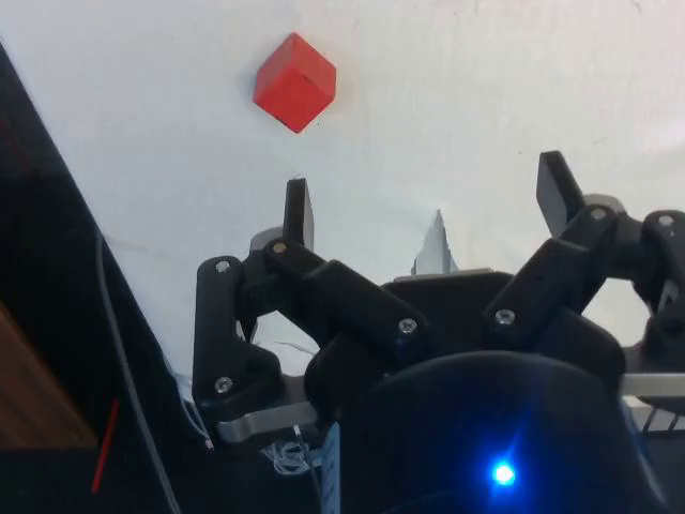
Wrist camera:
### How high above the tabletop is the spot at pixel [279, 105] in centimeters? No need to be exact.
Approx. 5 cm

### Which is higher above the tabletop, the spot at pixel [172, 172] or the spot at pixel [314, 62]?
The spot at pixel [314, 62]

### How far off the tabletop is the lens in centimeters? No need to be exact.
Approx. 52 cm

